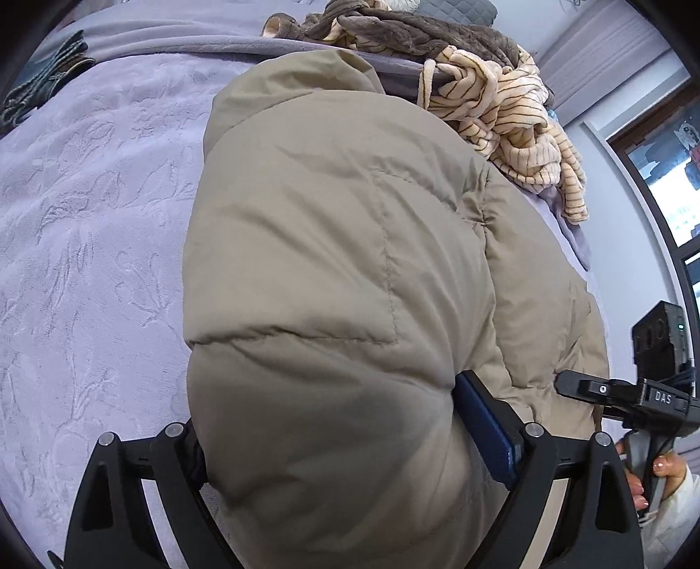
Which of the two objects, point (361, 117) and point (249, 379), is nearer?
point (249, 379)

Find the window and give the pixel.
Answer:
(669,174)

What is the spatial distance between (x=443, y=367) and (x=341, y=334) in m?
0.038

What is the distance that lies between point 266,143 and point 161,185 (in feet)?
0.447

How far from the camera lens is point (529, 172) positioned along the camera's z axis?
410 millimetres

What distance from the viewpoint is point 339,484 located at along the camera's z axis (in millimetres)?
64

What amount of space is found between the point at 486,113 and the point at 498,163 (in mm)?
122

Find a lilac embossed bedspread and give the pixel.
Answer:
(88, 228)

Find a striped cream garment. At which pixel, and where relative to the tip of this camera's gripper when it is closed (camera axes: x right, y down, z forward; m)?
(516, 127), offset (0.312, -0.360, 0.236)

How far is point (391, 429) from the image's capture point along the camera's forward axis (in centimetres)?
6.9

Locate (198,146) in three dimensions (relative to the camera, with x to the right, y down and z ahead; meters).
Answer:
(-0.127, -0.126, 0.171)

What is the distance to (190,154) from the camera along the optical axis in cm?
16.6

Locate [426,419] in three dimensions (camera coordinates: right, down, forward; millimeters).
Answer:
(23, 37, 75)

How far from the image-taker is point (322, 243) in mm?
70

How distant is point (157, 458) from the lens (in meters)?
0.051

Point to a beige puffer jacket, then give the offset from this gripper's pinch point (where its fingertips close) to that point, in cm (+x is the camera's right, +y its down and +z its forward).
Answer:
[332, 280], offset (-0.5, -4.0, -6.2)

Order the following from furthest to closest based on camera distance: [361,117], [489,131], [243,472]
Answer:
[489,131]
[361,117]
[243,472]

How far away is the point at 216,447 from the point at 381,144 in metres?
0.110

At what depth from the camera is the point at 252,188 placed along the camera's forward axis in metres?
0.072

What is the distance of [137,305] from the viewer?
0.125m
